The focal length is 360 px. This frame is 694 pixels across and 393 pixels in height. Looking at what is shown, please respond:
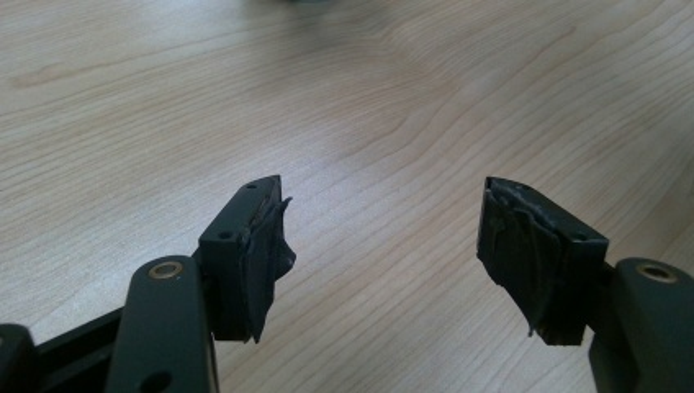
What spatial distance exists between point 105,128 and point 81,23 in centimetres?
5.6

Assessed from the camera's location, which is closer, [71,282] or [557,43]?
[71,282]

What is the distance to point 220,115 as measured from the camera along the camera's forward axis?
0.537 feet

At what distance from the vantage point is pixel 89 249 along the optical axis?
134mm

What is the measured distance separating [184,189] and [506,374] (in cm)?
16.0

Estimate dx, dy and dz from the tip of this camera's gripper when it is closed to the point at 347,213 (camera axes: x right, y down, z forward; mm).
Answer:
(-10, 6, 51)

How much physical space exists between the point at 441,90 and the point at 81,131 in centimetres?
17.5

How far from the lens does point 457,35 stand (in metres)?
0.22

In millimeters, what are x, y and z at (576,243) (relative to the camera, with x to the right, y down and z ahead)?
(45, 9, 69)

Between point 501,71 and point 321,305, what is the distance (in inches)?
6.83

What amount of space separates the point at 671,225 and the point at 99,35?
32.0 cm

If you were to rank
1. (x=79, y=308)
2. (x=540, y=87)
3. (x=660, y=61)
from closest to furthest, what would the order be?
1. (x=79, y=308)
2. (x=540, y=87)
3. (x=660, y=61)

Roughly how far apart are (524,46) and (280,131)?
0.17 m

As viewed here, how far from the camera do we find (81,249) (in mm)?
133

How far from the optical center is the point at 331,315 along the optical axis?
14.6 cm

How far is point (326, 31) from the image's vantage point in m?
0.19

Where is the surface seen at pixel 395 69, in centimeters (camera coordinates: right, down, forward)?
(2.7, -7.0, 19.6)

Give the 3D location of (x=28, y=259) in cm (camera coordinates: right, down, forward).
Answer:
(-11.6, 2.3, 12.8)

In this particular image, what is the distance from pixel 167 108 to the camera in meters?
0.16

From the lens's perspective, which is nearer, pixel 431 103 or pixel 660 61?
pixel 431 103

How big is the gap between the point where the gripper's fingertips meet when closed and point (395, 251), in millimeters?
56

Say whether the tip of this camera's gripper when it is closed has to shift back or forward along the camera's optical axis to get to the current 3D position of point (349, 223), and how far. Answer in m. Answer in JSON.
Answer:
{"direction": "forward", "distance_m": 0.049}

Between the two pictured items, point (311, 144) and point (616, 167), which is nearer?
point (311, 144)

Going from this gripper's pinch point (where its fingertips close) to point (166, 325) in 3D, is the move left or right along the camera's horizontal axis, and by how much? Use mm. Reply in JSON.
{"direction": "left", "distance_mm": 39}

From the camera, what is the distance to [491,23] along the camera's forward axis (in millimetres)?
226

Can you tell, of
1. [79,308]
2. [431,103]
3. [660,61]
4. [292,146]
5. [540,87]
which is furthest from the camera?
[660,61]

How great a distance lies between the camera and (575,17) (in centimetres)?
24.9
